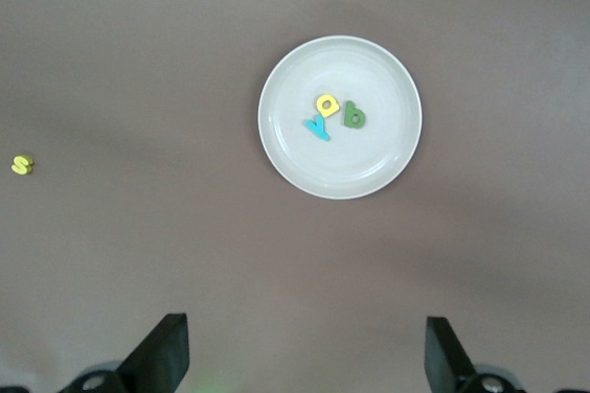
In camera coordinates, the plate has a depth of 0.527 metres.
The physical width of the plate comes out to 0.198 metres.
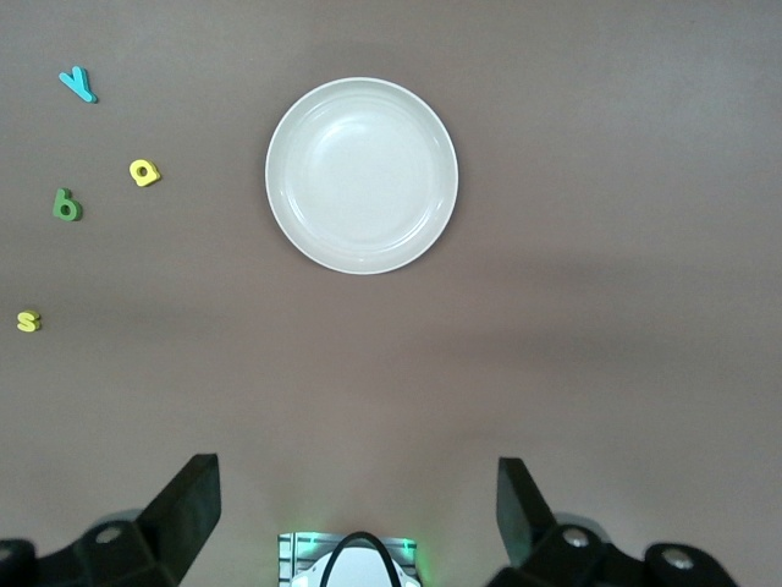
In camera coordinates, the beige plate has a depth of 0.505 metres.
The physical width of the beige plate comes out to 0.199 metres.
